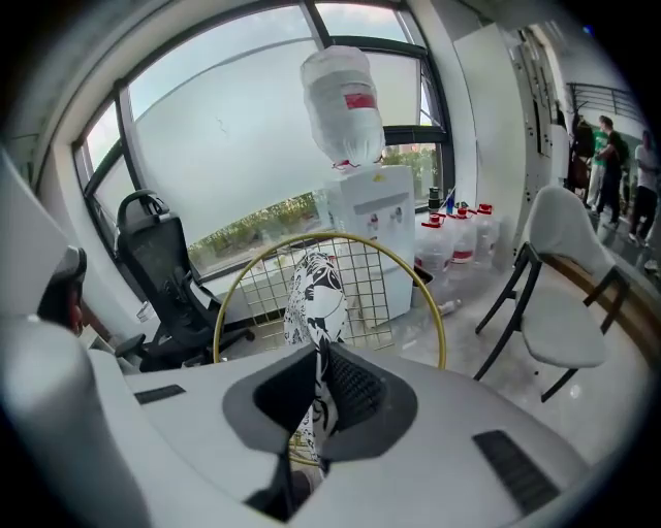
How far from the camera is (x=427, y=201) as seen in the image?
4.338ft

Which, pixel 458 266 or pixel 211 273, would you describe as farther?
pixel 211 273

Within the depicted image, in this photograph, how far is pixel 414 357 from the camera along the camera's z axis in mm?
681

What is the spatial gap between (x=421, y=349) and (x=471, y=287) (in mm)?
629

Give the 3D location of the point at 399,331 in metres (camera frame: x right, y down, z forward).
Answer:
(0.409, 0.375, 0.826)

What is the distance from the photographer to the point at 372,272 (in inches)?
26.78

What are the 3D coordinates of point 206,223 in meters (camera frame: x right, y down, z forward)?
(-0.975, -0.350, 1.030)

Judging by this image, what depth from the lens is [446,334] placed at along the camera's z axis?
71.0 cm

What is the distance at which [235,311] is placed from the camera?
3.479ft

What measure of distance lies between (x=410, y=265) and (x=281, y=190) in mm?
990

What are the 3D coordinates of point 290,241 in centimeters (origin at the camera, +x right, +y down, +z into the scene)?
(-9.8, -6.5, 39.3)

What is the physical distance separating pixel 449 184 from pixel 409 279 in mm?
1177

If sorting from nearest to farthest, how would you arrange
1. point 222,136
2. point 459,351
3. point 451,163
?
point 459,351 < point 222,136 < point 451,163

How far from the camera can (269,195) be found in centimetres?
104.8

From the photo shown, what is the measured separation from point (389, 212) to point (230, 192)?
3.573 ft

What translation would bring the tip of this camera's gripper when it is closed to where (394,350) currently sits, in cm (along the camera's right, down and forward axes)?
(36.0, 39.7, 64.5)

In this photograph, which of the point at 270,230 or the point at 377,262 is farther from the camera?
the point at 270,230

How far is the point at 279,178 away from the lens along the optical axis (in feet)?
3.30

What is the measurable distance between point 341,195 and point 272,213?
81.7cm

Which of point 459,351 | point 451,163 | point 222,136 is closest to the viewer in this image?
point 459,351

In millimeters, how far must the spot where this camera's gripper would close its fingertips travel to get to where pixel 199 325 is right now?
852

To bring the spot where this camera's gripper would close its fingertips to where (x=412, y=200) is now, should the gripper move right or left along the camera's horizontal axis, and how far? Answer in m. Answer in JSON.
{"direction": "right", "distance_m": 0.343}

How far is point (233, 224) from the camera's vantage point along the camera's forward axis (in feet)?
3.64

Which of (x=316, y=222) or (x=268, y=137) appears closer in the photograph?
(x=268, y=137)

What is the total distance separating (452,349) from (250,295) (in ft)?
4.22

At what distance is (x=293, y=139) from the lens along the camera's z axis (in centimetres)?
88.3

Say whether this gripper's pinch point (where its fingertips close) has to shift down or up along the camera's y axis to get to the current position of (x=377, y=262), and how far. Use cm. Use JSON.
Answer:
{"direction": "up", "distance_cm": 7.3}
